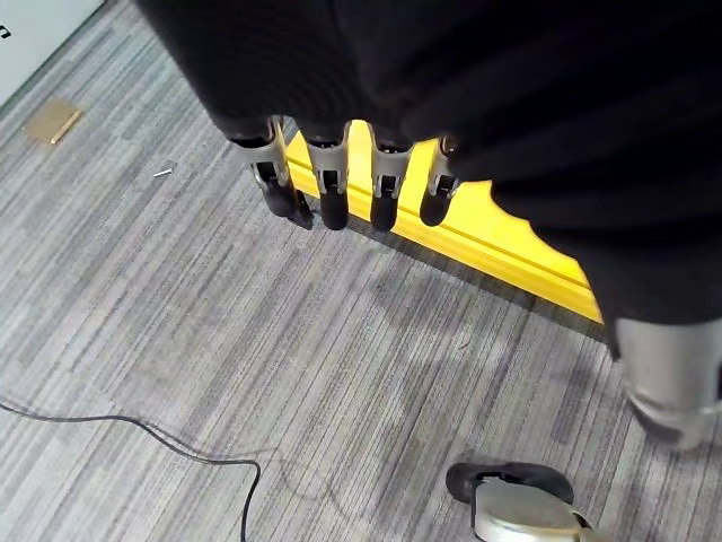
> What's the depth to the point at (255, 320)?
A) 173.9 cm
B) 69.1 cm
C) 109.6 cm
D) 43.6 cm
B
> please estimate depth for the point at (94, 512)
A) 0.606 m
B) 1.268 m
A
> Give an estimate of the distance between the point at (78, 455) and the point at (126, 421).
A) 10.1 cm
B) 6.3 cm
A
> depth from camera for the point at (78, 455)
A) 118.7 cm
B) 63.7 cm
B
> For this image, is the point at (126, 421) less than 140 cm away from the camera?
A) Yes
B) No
A
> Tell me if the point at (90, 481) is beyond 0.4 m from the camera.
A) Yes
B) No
A
